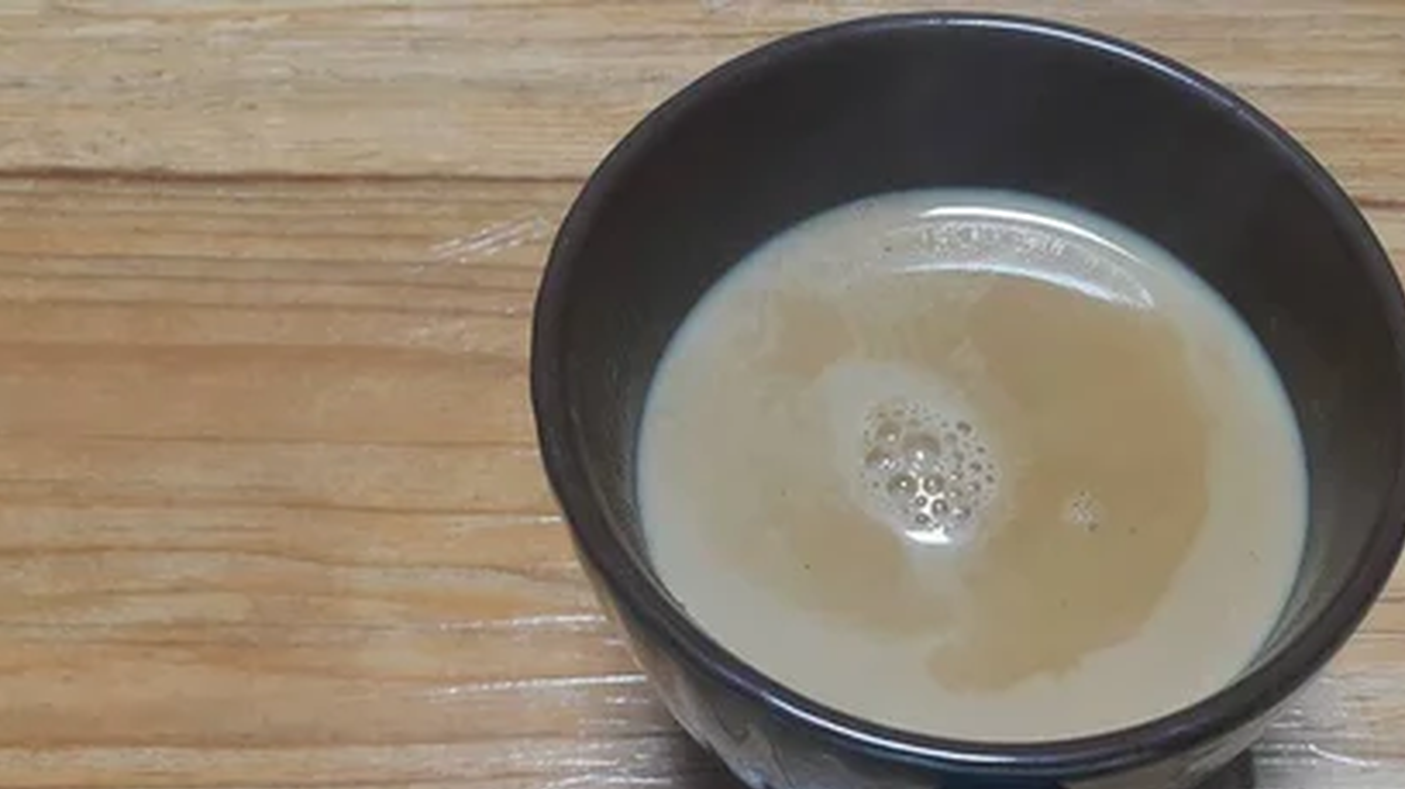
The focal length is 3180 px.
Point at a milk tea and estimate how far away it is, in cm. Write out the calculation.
Pixel: (976, 466)
Opposite edges: (645, 411), (1299, 528)
Size in pixels = √((1299 − 645)² + (528 − 411)²) = 664 px
Physical size ≈ 8.0 cm
Distance = focal length × physical size / size in pixels = 3180 × 8.0 / 664 = 38.3 cm
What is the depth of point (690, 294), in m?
0.385
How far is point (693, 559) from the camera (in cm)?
36.7
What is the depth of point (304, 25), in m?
0.445
